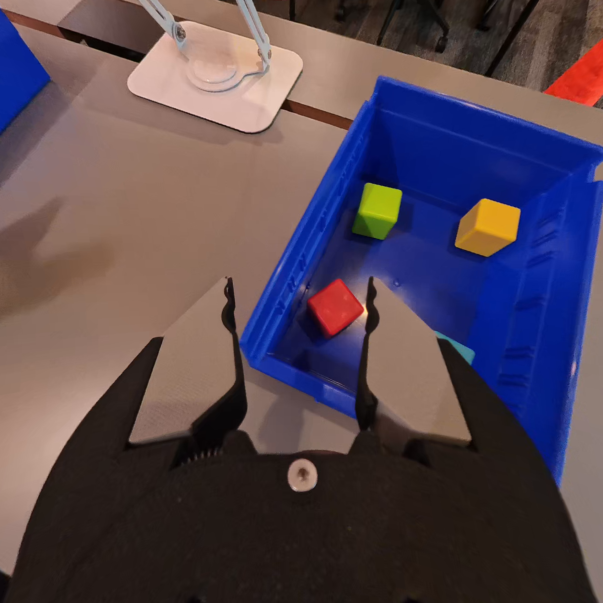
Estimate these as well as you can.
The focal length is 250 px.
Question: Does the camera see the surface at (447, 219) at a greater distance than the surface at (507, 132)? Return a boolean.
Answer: True

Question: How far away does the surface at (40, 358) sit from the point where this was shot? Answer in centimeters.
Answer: 26.8

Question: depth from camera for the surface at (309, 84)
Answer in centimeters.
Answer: 37.5

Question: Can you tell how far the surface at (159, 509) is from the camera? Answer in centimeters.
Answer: 4.5

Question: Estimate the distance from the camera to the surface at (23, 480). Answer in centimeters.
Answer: 23.8

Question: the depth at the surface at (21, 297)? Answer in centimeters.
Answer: 28.5

